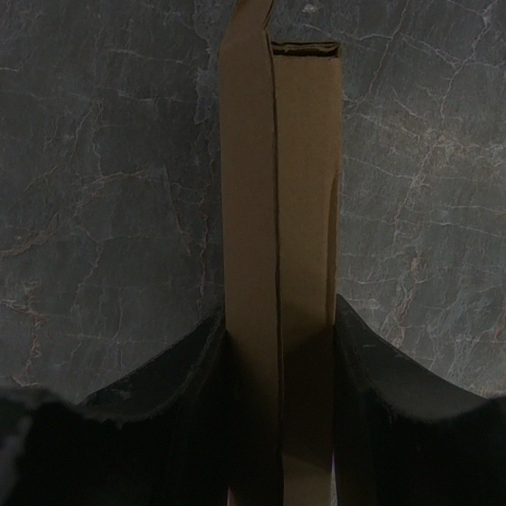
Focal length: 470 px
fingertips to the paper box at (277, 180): 2.4 inches
